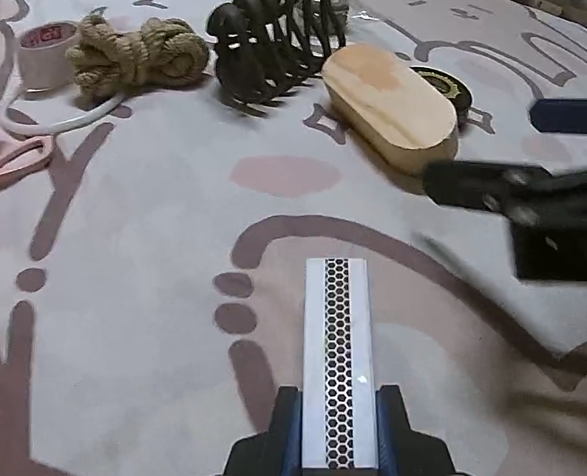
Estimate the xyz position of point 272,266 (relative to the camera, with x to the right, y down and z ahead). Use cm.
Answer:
(-0.8, 1.0, 16.6)

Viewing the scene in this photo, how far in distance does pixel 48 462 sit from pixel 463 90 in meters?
0.27

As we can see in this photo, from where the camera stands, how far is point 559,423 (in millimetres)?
129

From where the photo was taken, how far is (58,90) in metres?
0.24

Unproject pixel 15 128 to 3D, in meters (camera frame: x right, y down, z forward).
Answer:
(-0.151, -0.063, 0.208)

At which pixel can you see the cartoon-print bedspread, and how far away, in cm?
[133, 311], 14.7 cm

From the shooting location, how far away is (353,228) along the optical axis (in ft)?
0.60

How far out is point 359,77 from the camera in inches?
8.74

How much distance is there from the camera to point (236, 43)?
225mm

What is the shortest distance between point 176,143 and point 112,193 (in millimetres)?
42

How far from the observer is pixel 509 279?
0.17 meters

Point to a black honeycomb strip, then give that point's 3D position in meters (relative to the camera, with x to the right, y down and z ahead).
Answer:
(340, 356), at (0.012, 0.032, 0.118)

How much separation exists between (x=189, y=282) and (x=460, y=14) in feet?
1.41

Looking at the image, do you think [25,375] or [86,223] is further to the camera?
[86,223]

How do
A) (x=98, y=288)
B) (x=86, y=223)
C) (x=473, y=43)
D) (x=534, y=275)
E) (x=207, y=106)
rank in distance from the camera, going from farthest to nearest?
(x=473, y=43), (x=207, y=106), (x=86, y=223), (x=98, y=288), (x=534, y=275)

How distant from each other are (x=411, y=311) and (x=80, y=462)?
0.400ft

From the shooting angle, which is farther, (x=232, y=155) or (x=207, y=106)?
(x=207, y=106)

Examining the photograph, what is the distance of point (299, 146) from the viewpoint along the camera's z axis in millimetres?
218

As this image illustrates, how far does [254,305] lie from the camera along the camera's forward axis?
0.502ft
